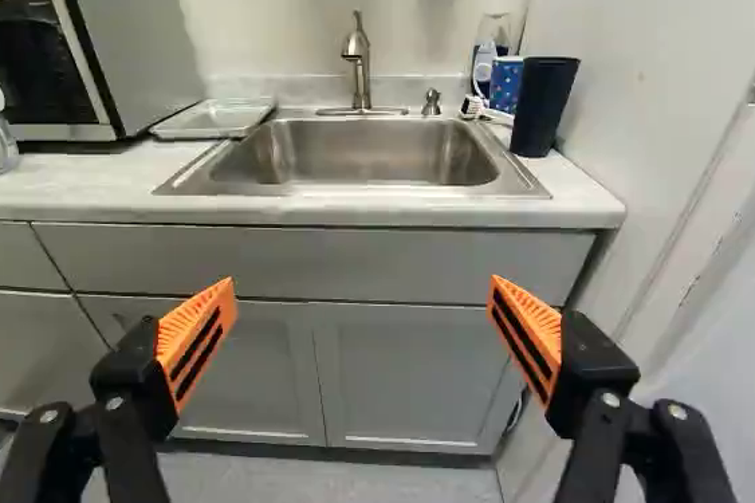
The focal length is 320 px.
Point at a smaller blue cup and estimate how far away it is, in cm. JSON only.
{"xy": [507, 82], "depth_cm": 78.3}
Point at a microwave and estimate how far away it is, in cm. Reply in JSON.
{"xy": [138, 39], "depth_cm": 68.8}
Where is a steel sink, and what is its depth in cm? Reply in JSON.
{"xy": [361, 154], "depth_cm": 91.2}
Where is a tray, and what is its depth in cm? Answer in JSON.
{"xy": [215, 118], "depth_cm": 84.8}
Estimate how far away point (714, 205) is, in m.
0.326
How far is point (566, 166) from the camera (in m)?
0.563
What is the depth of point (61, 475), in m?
0.095
